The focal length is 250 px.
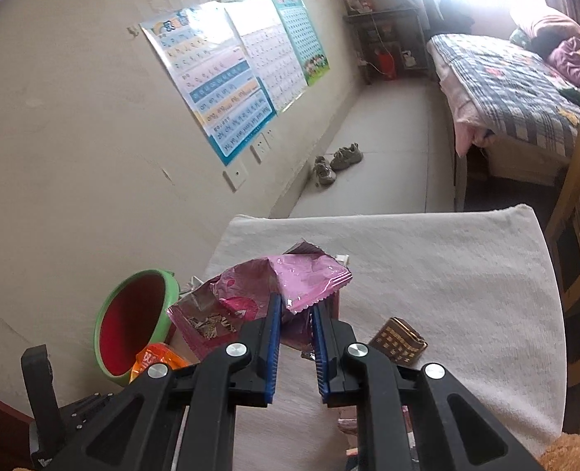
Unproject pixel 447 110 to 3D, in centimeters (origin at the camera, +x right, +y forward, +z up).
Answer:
(85.0, 105.1, 68.3)

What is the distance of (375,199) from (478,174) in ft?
1.869

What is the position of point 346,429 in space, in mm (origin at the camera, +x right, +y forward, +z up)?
(50, 173, -174)

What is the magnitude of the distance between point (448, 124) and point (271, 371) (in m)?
1.448

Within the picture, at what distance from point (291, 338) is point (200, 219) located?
72.2cm

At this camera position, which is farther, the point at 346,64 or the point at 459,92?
the point at 346,64

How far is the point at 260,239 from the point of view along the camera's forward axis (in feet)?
1.396

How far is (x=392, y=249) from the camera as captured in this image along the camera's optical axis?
1.038 feet

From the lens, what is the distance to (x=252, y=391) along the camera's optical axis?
63 millimetres

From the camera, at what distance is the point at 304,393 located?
0.237 m

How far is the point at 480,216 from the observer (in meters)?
0.287

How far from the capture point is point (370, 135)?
4.532ft

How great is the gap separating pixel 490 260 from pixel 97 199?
77.0 cm

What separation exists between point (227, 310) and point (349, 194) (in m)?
1.041

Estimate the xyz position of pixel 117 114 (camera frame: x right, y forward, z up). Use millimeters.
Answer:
(-445, 482, 313)

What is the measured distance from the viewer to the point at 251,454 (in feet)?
0.659

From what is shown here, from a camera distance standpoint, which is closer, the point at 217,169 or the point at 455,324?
the point at 455,324

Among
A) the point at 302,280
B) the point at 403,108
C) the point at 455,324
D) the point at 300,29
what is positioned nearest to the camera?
the point at 302,280

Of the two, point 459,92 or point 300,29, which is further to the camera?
point 300,29

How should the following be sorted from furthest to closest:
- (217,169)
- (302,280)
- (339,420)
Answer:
(217,169) → (339,420) → (302,280)

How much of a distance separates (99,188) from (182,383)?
623 mm

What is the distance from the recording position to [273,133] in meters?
1.032

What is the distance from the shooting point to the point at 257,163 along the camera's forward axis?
0.970m
